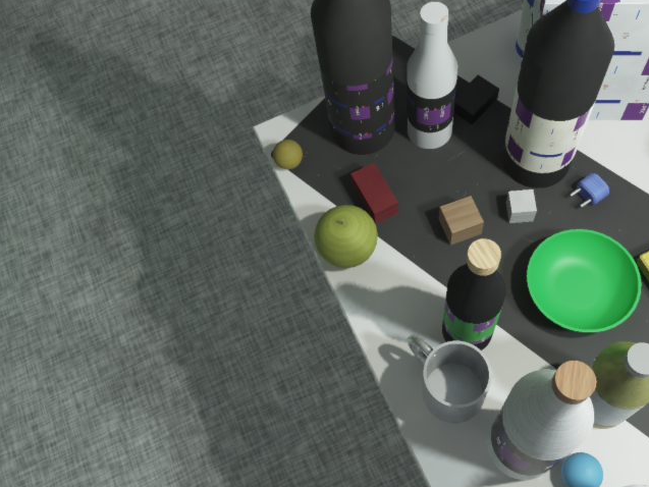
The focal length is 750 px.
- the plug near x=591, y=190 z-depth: 36.4 in
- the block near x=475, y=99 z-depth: 39.3 in
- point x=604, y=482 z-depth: 31.9 in
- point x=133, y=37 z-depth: 76.7 in
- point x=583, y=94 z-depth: 30.7 in
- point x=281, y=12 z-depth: 76.0 in
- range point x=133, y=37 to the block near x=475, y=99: 48.3 in
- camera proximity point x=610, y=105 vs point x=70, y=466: point x=610, y=105
